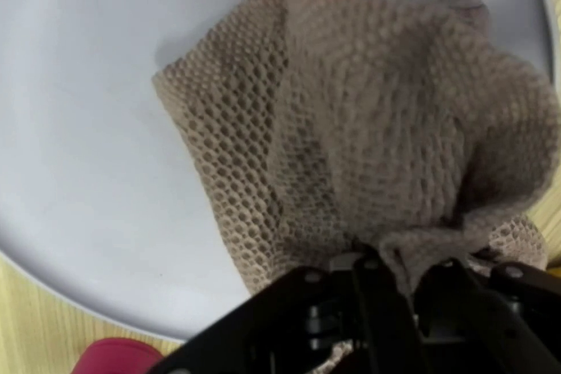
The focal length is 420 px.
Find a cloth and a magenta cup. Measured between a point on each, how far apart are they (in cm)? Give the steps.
Cloth: at (371, 130), depth ≈ 12.6 cm
Magenta cup: at (117, 354), depth ≈ 27.2 cm
Gap in the image plane ≈ 18.8 cm
Depth gap = 27.2 − 12.6 = 14.6 cm
Straight-line distance = √(gap in the image plane² + depth gap²) = √(18.8² + 14.6²) = 23.8 cm
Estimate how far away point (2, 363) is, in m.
0.300
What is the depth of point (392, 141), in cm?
12.7
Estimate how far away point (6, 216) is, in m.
0.203
